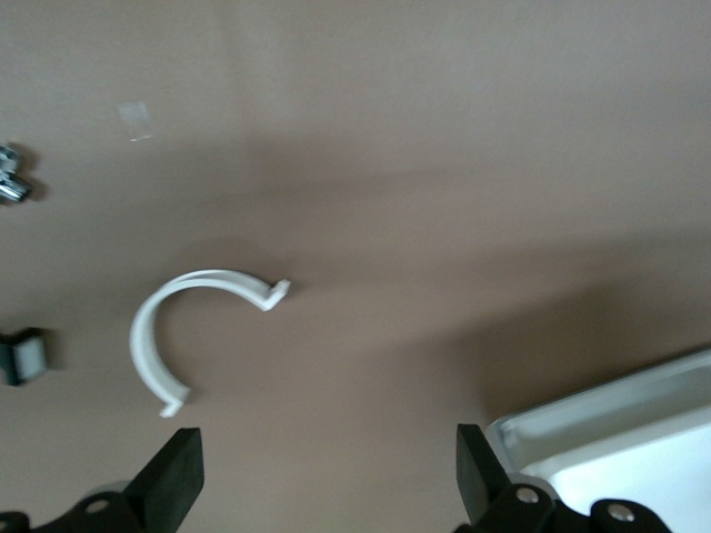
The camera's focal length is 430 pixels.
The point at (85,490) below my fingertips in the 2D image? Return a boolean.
True
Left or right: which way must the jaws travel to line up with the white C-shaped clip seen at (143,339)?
Left
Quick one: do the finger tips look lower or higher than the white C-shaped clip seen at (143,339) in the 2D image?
Lower
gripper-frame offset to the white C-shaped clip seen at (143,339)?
Left by 20.4 cm / down by 2.8 cm / forward by 26.0 cm
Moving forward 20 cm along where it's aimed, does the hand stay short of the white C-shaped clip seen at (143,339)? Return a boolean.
True
